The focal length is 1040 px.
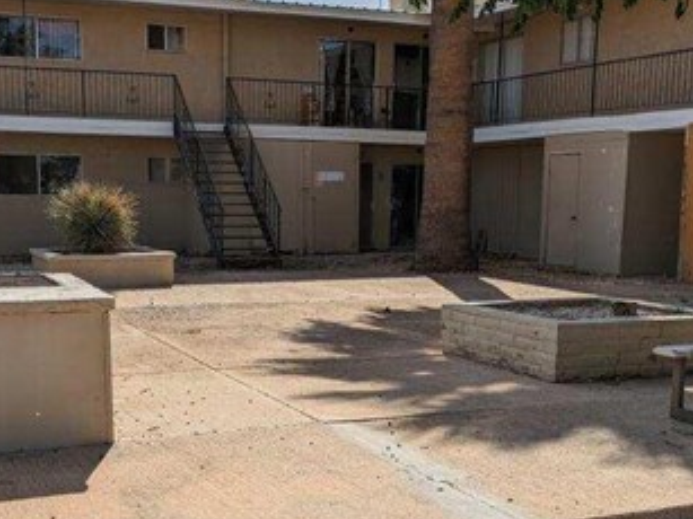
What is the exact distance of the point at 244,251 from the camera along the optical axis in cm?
1978

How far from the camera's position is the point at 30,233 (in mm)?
21350

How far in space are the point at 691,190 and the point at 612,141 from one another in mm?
2057

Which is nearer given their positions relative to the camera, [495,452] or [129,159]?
[495,452]

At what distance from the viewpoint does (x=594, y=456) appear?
236 inches

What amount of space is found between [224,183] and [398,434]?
15374 mm

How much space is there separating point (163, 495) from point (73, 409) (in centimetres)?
113

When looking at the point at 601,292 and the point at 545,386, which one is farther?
the point at 601,292

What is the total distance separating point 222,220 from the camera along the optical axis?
2006cm

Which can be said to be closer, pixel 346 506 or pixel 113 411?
pixel 346 506

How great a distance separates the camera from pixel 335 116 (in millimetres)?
24385

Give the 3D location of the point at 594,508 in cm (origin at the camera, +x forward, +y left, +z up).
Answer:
(500, -120, -121)

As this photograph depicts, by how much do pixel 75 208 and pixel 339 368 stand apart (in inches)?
317

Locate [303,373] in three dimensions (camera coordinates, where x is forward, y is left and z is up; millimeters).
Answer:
(8640, 361, -959)

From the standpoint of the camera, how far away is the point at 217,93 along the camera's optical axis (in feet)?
74.9

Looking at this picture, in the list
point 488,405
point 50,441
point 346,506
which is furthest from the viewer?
point 488,405

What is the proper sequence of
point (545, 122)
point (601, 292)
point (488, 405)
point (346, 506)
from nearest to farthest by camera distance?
point (346, 506) < point (488, 405) < point (601, 292) < point (545, 122)

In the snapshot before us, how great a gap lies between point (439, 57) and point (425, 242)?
3353mm

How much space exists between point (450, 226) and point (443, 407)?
12080 mm

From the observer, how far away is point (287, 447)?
19.8 ft

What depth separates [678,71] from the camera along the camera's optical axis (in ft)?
61.7

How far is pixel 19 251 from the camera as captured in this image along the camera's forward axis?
21.2m

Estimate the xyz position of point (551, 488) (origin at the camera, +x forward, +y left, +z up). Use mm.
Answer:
(5336, -1060, -1186)
